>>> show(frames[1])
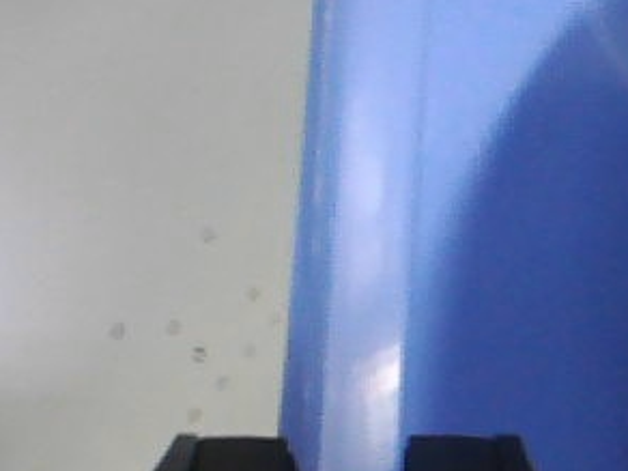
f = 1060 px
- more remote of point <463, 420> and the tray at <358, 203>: point <463, 420>
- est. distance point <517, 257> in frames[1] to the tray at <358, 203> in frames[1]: 9.6 centimetres
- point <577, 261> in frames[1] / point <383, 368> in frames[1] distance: 11.3 centimetres
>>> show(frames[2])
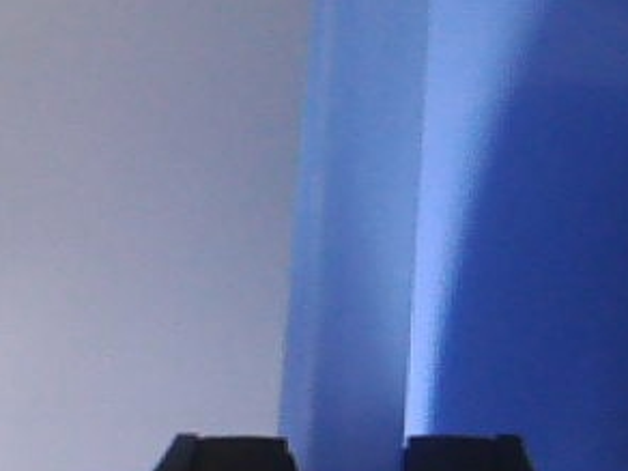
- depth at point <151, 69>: 22.5 centimetres
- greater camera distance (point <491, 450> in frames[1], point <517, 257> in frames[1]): point <517, 257> in frames[1]
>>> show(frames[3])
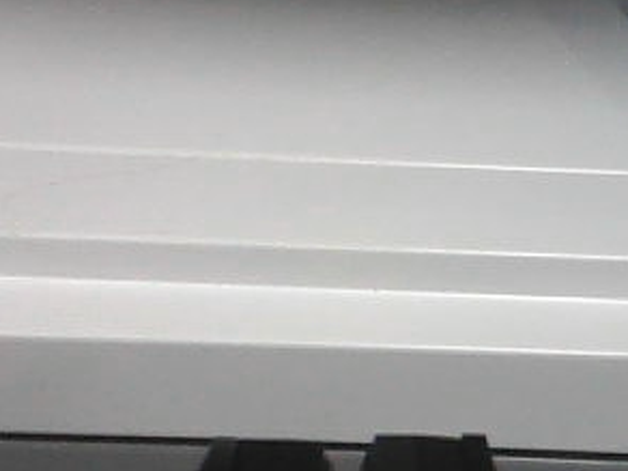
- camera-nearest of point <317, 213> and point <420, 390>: point <420, 390>
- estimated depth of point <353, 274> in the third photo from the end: 11.3 centimetres
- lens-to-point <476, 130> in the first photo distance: 20.1 centimetres
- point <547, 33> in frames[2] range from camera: 20.1 centimetres
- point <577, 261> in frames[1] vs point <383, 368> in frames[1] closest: point <383, 368> in frames[1]
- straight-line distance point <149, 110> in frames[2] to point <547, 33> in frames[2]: 8.4 centimetres
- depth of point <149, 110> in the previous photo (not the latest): 22.6 centimetres
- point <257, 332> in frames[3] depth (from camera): 21.9 centimetres
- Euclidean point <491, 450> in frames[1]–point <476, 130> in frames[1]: 10.7 centimetres
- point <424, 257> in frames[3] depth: 23.6 centimetres
